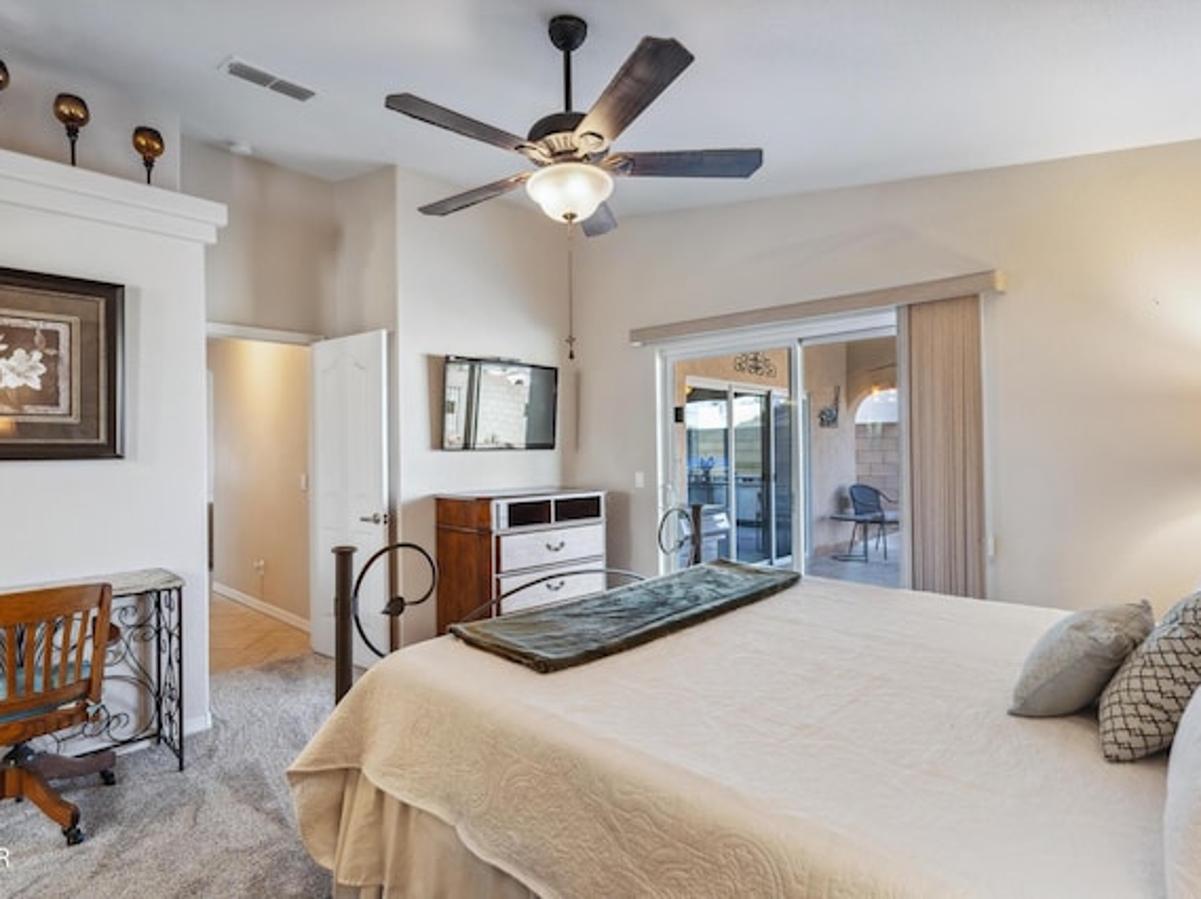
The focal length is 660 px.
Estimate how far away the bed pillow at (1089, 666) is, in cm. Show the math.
Edge pixels: (1009, 712), (1149, 604)
Actual size ≈ 37.6 cm
Apparent size = √((1149 − 1009)² + (712 − 604)²) = 177 px
Distance = focal length × actual size / apparent size = 660 × 37.6 / 177 = 140.2 cm
